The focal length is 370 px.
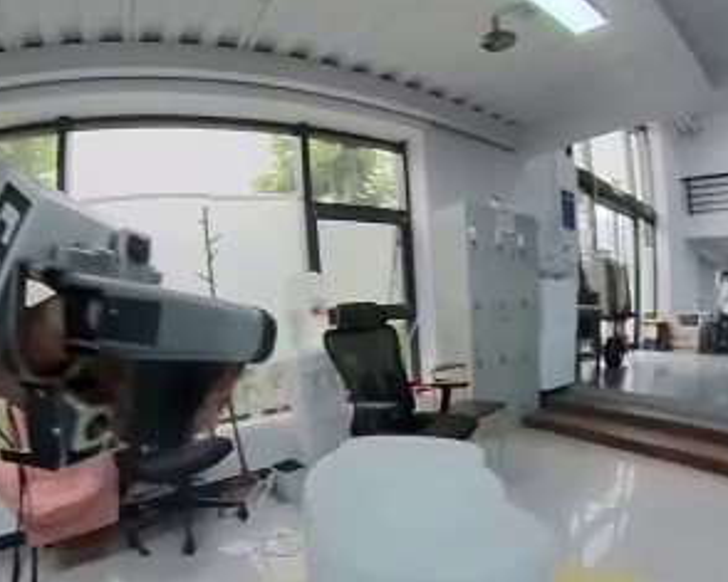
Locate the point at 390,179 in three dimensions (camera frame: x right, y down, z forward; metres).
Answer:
(0.223, -1.016, 3.518)

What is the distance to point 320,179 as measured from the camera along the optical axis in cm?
317.3

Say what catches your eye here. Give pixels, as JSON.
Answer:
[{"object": "frosted white lid", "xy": [412, 508]}]

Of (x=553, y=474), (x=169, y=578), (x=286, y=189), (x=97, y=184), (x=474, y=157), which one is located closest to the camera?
(x=169, y=578)

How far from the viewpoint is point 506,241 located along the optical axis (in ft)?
9.957

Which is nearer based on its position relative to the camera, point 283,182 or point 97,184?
point 97,184

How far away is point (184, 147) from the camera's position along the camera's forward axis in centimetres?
271.9

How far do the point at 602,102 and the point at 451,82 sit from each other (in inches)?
52.57

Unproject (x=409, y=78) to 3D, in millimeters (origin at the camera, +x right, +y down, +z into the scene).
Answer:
(329, -1746, 3044)

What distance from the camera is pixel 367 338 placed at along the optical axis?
2.144m

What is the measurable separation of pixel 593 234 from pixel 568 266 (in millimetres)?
1815

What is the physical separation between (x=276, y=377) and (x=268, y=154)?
1713mm

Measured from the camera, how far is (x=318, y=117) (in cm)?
303.0

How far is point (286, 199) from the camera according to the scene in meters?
3.006

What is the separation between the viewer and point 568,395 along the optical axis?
3107 mm

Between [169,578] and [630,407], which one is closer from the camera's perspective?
[169,578]

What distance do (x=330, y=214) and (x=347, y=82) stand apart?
1012 mm

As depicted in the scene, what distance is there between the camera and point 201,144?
9.108 ft
